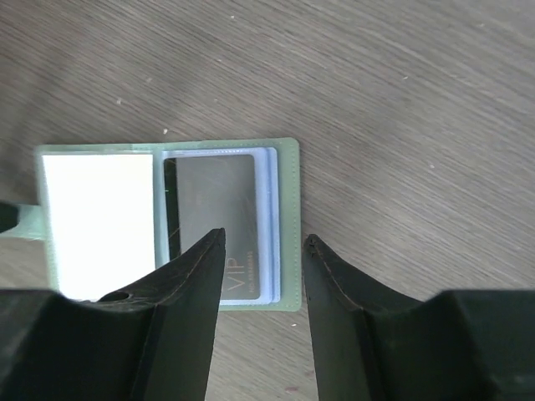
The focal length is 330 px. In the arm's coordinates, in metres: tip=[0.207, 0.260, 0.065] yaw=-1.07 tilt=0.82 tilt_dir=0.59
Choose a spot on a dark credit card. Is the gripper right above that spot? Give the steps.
Dark credit card: at (211, 194)
Going straight down, the gripper lands at: (270, 226)
Offset right in the image ≈ -0.035 m
Offset up in the image ≈ 0.019 m
Image right, in the arm's axes = (cos(yaw), sin(yaw)) = (cos(-1.07), sin(-1.07)) = (0.480, -0.877)
Image up, in the arm's axes = (-sin(yaw), cos(yaw)) = (0.877, 0.480)
Move = offset right · image right + offset up · image up = -0.035 · (0.480, -0.877) + 0.019 · (0.877, 0.480) = (0.000, 0.040) m
Target = tip + move = (0.207, 0.260) + (0.000, 0.040) = (0.207, 0.300) m
Distance to move = √(0.000² + 0.040²) = 0.040 m
Lined up (within 0.02 m)? 0.040 ≥ 0.02, so no
